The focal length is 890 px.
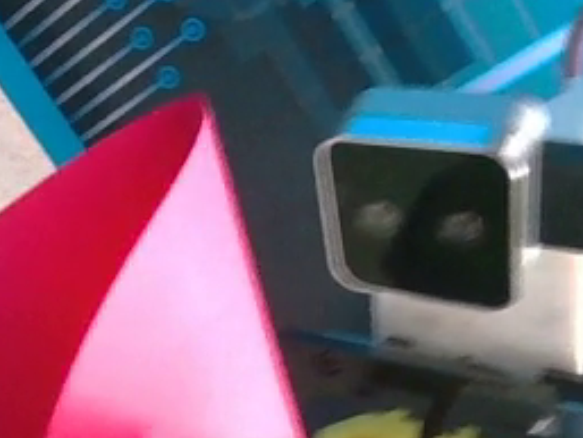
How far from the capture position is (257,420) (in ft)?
0.323

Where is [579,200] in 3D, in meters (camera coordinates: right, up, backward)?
(0.058, 0.003, -0.183)

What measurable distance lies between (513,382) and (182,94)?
0.555 meters

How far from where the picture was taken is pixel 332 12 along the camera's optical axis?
0.678 metres

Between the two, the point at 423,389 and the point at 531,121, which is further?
the point at 423,389

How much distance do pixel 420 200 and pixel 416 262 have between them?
0.65 inches

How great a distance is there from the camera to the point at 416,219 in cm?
19.4

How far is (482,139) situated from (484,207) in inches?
0.58

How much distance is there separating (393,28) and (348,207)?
0.496 metres

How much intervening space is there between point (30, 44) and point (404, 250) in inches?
23.95

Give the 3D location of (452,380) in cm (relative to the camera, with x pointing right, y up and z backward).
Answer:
(3.7, -3.7, -20.4)

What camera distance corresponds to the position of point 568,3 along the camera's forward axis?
64.1cm

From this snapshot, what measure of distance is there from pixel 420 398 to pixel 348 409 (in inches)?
0.68

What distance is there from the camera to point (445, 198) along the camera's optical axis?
188mm

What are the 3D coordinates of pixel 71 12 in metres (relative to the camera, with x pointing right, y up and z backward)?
(-0.179, 0.167, -0.721)

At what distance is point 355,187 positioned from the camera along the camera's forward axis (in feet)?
0.641

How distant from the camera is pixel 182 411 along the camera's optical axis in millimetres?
89

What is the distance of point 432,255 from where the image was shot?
0.198 meters

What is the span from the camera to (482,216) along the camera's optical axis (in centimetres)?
18.7
